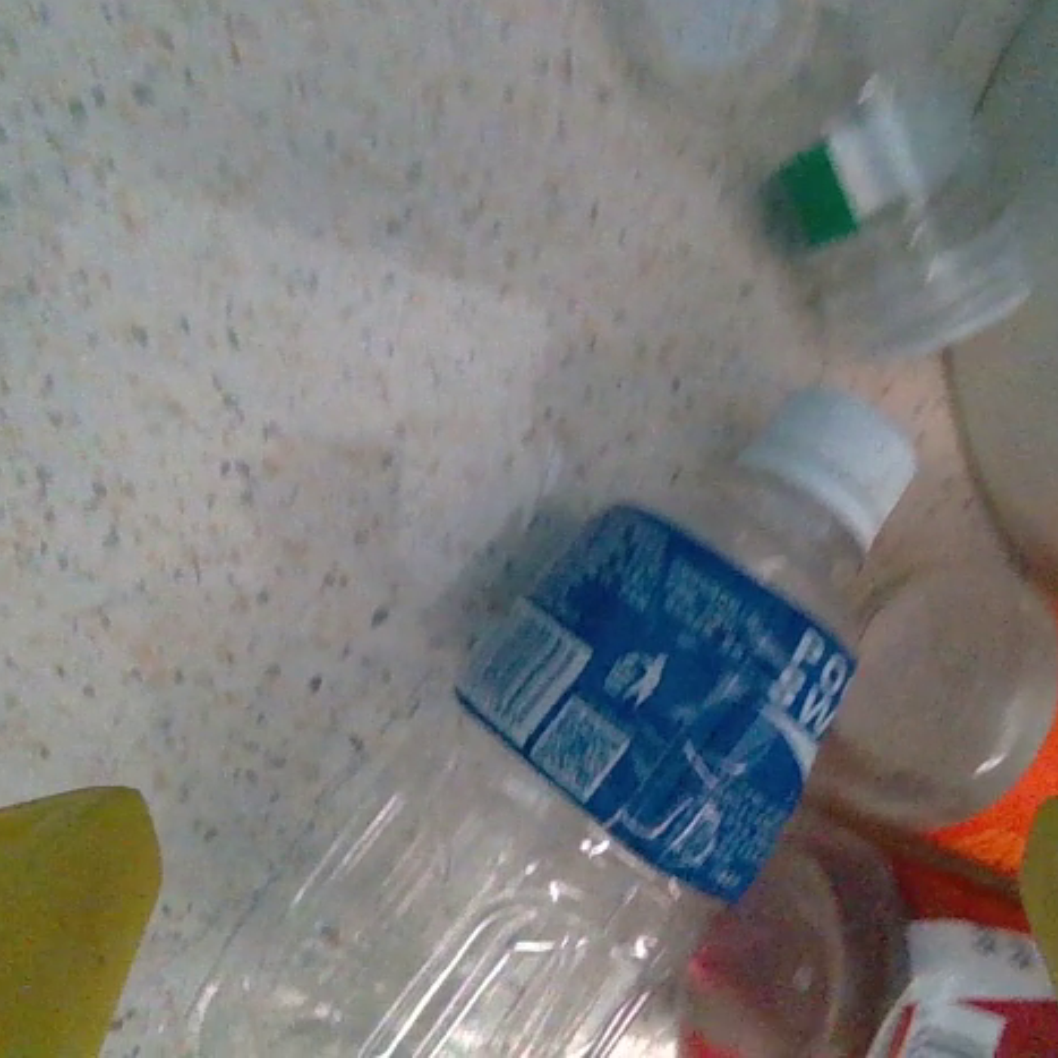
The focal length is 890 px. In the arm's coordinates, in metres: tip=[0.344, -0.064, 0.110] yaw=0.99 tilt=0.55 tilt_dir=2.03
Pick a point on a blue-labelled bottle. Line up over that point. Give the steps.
Blue-labelled bottle: at (655, 696)
Going straight down, the gripper lands at: (494, 725)
Error right in the picture ≈ 0.024 m
Error up in the picture ≈ 0.006 m
Picture right, in the arm's axes = (cos(yaw), sin(yaw)) = (cos(0.99), sin(0.99)) = (0.549, 0.836)
Picture up, in the arm's axes = (-sin(yaw), cos(yaw)) = (-0.836, 0.549)
Move = error right × picture right + error up × picture up = 0.024 × (0.549, 0.836) + 0.006 × (-0.836, 0.549) = (0.008, 0.023) m
New position = tip + move = (0.344, -0.064) + (0.008, 0.023) = (0.352, -0.041) m
Distance to move = √(0.008² + 0.023²) = 0.024 m
Lined up to begin with (within 0.02 m)? 0.024 ≥ 0.02, so no
